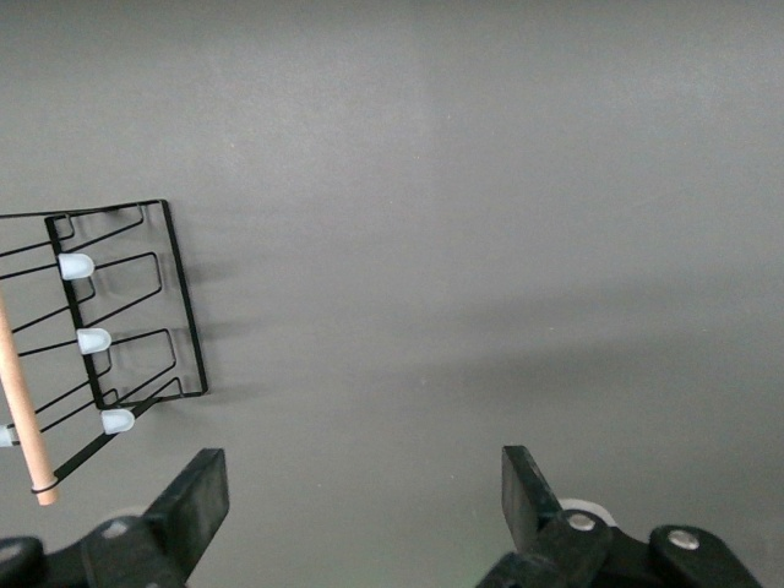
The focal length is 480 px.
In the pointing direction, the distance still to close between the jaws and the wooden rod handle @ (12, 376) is 0.21 m.
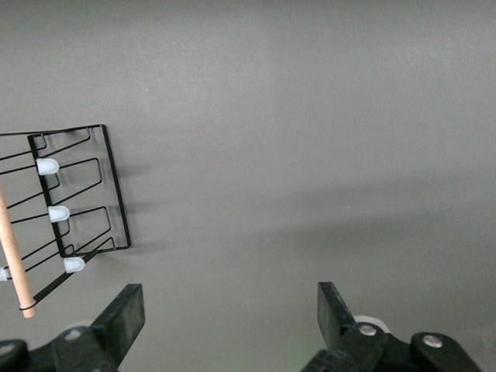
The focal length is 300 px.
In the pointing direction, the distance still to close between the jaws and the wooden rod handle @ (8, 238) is 0.21 m.
